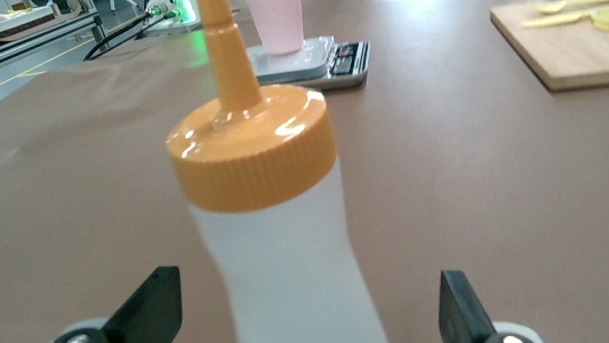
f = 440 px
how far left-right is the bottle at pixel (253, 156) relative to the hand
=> left 1.4 cm
